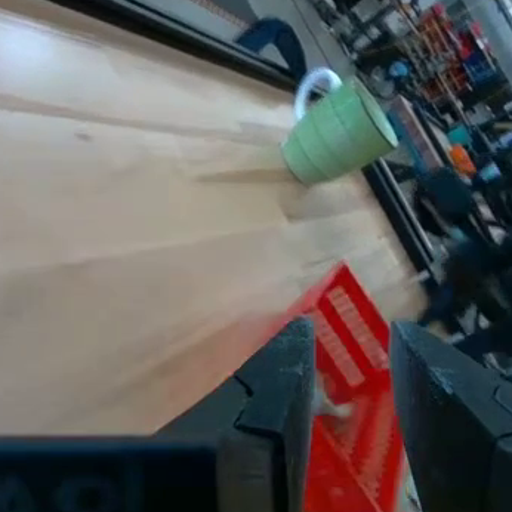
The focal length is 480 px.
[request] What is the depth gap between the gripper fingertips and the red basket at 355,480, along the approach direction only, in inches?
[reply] 3.8 inches
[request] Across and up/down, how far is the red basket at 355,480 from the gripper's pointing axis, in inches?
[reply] 0.4 inches to the right and 5.4 inches down
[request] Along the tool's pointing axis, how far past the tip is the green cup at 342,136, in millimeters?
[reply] 405 millimeters
